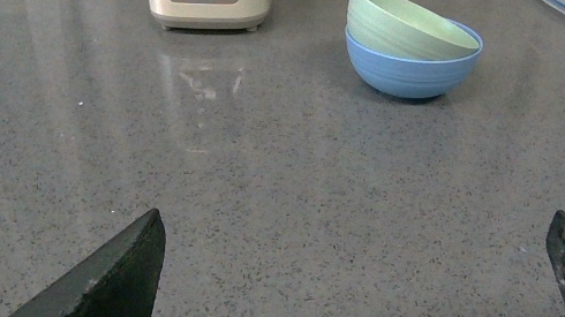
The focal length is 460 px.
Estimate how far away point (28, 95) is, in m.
0.441
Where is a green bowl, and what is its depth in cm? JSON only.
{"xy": [386, 22], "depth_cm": 39.9}
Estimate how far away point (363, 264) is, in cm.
27.8
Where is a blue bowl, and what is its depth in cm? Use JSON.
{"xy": [402, 77], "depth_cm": 41.4}
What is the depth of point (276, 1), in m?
0.718
